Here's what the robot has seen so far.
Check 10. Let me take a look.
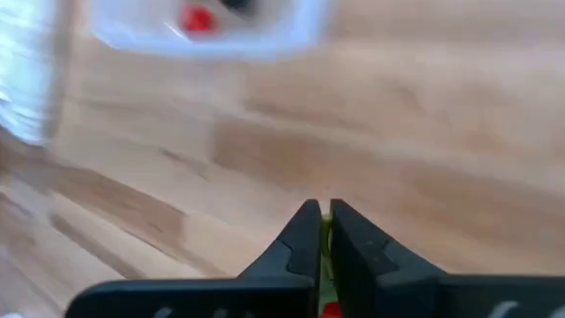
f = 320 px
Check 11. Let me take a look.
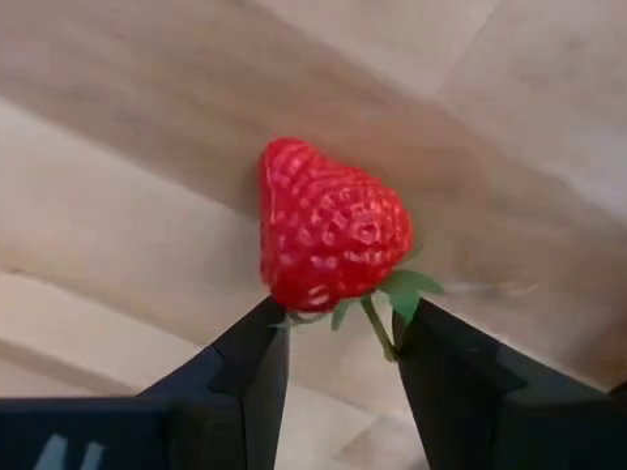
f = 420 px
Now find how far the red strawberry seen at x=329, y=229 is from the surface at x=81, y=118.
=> Looks like 62 millimetres.
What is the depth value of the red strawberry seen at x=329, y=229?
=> 83 millimetres from the camera.
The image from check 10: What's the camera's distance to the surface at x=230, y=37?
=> About 225 millimetres from the camera.
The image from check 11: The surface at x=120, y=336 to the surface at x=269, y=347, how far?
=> I'd say 84 millimetres.
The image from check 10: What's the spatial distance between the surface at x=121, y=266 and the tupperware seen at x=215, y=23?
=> They're about 244 millimetres apart.
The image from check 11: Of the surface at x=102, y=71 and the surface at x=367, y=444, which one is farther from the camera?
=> That's the surface at x=367, y=444.
